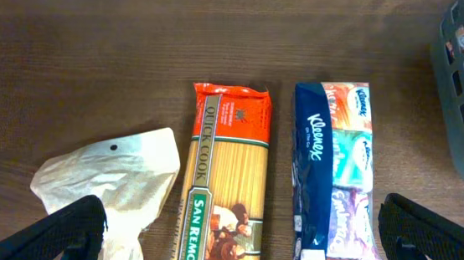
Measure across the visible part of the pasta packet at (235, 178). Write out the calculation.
Actual span ≈ 8.2 cm
Endpoints: (185, 173), (265, 181)
Apparent span = √((265 − 185)² + (181 − 173)²) = 80 px
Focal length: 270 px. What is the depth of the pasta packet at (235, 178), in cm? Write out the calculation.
Distance = focal length × actual span ÷ apparent span = 270 × 8.2 ÷ 80 = 27.7 cm
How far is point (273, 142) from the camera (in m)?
0.314
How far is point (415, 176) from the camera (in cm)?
28.9
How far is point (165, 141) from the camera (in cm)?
29.5
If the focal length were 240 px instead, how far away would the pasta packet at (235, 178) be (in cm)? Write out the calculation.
Distance = focal length × actual span ÷ apparent span = 240 × 8.2 ÷ 80 = 24.6 cm
